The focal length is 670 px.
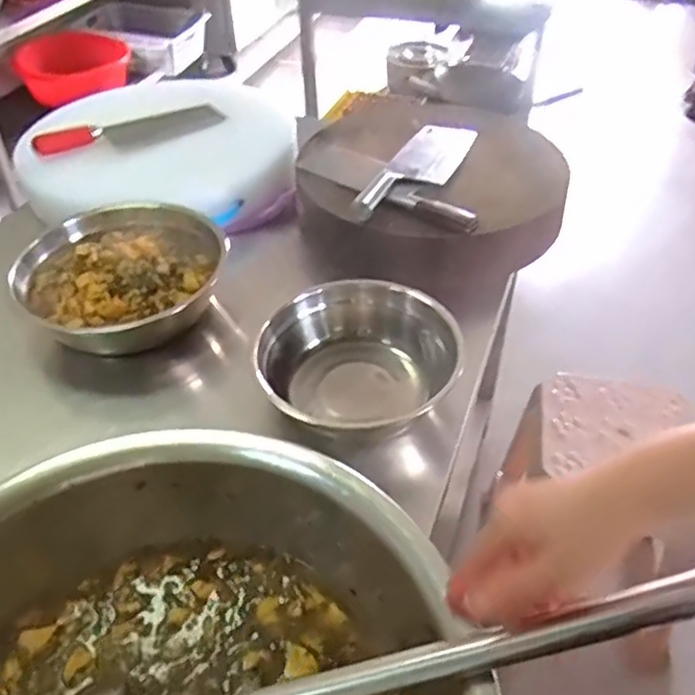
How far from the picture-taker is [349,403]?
2.517ft

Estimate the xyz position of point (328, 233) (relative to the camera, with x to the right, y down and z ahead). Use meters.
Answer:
(-0.029, -0.173, 1.015)

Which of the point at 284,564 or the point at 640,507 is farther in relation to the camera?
the point at 284,564

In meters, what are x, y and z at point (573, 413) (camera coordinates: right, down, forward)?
(0.397, 0.116, 1.170)

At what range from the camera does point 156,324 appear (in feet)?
2.815

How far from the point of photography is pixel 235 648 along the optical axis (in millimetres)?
516

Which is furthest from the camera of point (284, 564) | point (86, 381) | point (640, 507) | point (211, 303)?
point (211, 303)

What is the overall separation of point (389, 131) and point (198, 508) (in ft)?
2.444

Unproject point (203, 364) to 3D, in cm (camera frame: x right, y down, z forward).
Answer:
(-20.4, 2.4, 94.4)

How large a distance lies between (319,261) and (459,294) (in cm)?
22.2

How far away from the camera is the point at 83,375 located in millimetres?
839

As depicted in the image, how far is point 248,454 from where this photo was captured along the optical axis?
537 mm

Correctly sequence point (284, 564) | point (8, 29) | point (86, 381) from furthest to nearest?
1. point (8, 29)
2. point (86, 381)
3. point (284, 564)

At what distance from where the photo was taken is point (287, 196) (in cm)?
105.5

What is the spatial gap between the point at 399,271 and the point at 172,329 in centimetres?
34.8

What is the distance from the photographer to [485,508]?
163.5 cm

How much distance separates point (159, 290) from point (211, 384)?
0.559ft

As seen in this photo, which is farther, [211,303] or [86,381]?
[211,303]

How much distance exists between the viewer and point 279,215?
1.058 metres

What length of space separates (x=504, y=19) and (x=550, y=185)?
1344mm

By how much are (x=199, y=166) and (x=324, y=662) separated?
88.1 cm

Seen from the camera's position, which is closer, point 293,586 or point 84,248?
point 293,586

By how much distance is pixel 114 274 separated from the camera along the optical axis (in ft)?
2.719
